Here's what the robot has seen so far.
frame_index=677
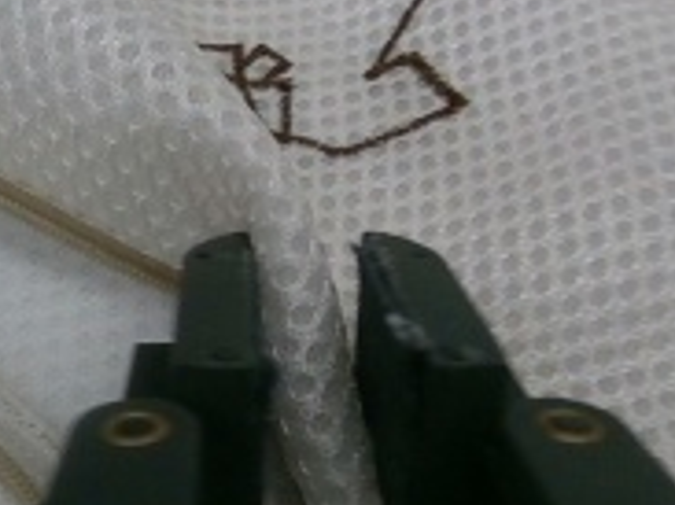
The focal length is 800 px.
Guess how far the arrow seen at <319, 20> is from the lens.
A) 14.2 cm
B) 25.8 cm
A)
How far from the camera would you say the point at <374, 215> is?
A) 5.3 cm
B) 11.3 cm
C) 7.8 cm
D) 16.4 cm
B)
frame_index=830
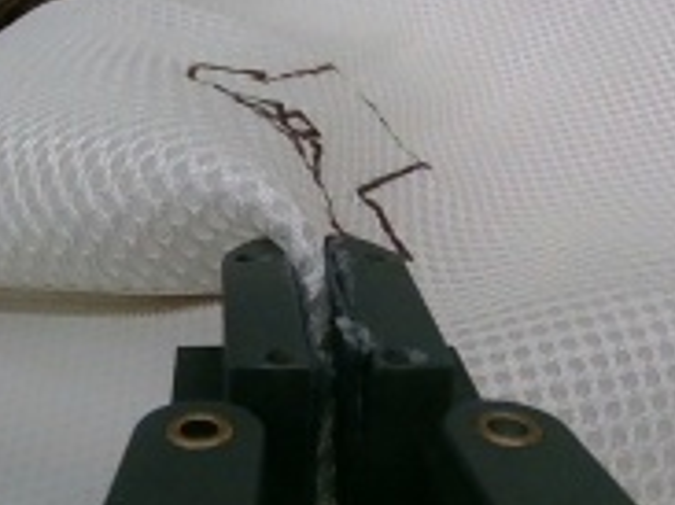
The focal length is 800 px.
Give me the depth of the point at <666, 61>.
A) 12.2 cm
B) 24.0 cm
B)
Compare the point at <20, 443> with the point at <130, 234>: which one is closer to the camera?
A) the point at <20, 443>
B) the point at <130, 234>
B)
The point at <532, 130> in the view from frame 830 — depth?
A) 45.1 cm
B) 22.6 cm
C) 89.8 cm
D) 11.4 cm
B)
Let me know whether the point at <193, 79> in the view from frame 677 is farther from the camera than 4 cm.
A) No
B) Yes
B)
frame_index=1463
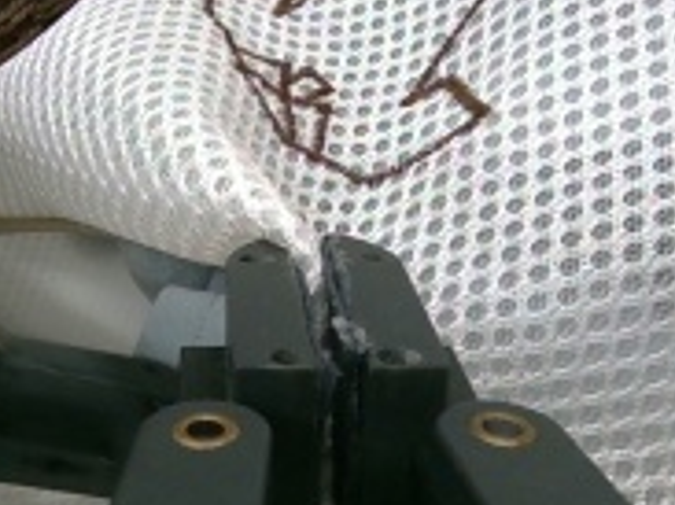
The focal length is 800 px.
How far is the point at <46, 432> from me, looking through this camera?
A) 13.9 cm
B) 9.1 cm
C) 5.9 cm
A)
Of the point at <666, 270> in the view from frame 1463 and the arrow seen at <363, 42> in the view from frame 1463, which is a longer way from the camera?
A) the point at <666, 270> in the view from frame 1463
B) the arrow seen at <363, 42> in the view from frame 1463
B)
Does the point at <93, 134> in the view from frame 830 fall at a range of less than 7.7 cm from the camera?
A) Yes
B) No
B)
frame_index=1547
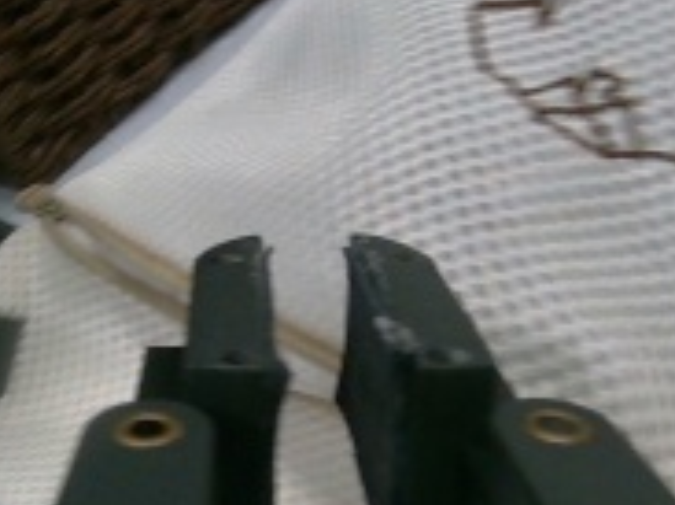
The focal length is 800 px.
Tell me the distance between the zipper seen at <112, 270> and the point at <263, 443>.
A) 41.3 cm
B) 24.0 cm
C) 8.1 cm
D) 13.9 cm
D)
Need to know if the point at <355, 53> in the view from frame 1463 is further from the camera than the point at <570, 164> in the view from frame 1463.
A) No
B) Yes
B)
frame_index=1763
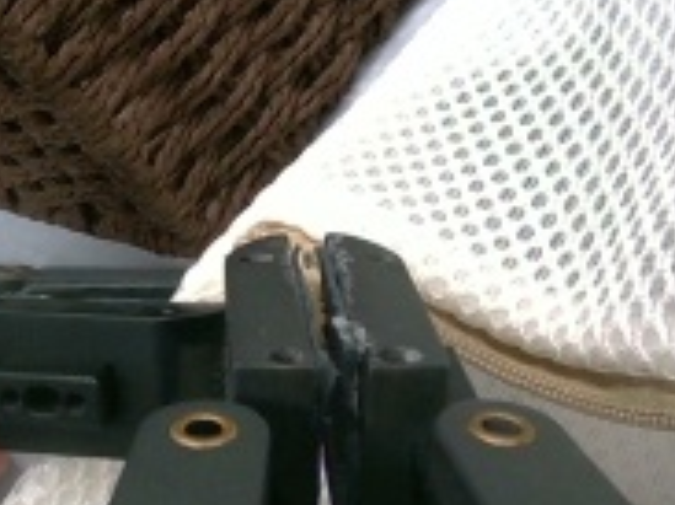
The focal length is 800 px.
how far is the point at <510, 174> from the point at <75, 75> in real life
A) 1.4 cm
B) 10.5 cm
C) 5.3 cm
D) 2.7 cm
B)
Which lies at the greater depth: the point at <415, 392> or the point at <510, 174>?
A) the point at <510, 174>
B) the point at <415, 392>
A)
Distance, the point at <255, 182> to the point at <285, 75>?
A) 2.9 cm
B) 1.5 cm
A)
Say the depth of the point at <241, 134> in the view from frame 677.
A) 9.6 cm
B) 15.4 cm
A)
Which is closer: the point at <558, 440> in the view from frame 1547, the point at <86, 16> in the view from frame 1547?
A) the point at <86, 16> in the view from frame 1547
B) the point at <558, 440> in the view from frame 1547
B)
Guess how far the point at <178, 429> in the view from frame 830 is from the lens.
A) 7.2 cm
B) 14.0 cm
A)
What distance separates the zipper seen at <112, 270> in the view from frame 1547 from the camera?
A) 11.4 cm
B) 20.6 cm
B)
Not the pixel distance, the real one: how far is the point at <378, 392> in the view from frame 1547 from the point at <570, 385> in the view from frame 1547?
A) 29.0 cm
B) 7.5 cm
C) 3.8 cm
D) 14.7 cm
B)
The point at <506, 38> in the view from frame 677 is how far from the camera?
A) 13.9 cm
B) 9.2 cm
A)
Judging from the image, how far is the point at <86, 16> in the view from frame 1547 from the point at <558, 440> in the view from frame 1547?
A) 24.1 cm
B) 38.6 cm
A)
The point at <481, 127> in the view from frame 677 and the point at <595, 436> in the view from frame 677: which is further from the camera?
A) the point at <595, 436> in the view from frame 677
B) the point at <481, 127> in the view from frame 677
B)
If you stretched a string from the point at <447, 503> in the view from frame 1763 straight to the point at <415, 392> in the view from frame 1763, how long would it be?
1.1 cm
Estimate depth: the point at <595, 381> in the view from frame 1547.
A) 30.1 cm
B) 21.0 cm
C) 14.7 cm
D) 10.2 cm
C)
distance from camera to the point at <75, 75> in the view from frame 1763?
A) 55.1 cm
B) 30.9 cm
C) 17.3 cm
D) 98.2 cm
C)
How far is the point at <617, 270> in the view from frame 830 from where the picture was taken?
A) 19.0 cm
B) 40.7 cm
A)
